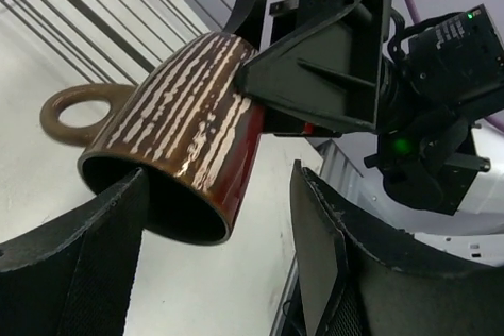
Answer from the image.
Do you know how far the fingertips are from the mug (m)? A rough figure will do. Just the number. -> 0.03
